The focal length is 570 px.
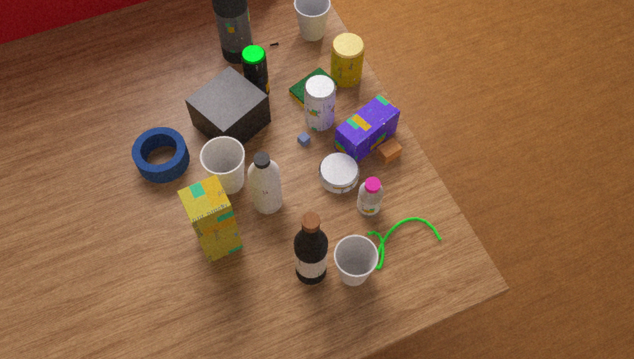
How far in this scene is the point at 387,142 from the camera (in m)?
1.211

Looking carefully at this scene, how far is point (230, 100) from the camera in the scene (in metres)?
1.182

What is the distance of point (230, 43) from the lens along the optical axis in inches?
50.78

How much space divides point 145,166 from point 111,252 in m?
0.185

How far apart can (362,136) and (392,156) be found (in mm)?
92

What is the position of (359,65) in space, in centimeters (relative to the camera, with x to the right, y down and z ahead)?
(9.4, -25.4, 126.2)

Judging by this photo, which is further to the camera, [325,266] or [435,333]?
[435,333]

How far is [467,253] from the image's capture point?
112.3 centimetres

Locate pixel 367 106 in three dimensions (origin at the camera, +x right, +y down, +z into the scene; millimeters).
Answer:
(107, -156, 1199)

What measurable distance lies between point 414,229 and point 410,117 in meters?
1.042

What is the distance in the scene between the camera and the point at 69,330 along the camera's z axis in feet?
3.426

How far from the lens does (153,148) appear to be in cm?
123.2

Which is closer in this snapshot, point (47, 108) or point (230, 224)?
point (230, 224)

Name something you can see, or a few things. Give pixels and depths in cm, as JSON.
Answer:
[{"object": "can", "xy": [347, 59], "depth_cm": 123.0}, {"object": "bottle", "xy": [369, 198], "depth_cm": 109.0}, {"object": "cup", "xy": [355, 259], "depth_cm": 111.1}]

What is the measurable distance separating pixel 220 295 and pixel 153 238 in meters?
0.183

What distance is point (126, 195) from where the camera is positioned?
1.180m

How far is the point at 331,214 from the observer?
1.162 m

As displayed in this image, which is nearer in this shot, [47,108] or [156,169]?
[156,169]
